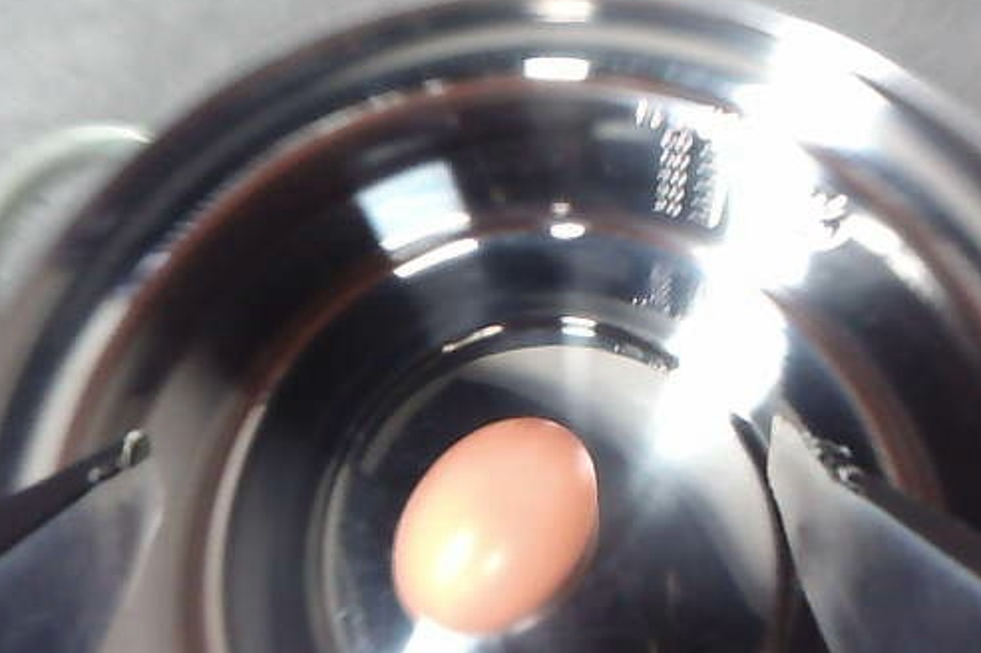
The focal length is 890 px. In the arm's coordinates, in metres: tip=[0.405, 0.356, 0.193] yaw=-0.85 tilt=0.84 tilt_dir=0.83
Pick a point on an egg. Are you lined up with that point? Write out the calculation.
Egg: at (496, 524)
Where the gripper would land, going straight down: (510, 556)
Offset right in the picture ≈ -0.003 m
Offset up in the picture ≈ 0.007 m
Picture right, in the arm's axes = (cos(yaw), sin(yaw)) = (cos(-0.85), sin(-0.85)) = (0.660, -0.751)
Picture up, in the arm's axes = (-sin(yaw), cos(yaw)) = (0.751, 0.660)
Move = offset right × picture right + offset up × picture up = -0.003 × (0.660, -0.751) + 0.007 × (0.751, 0.660) = (0.003, 0.007) m
New position = tip + move = (0.405, 0.356) + (0.003, 0.007) = (0.408, 0.363) m
Length of the move = √(0.003² + 0.007²) = 0.008 m
Lined up (within 0.02 m)? 0.008 < 0.02, so yes
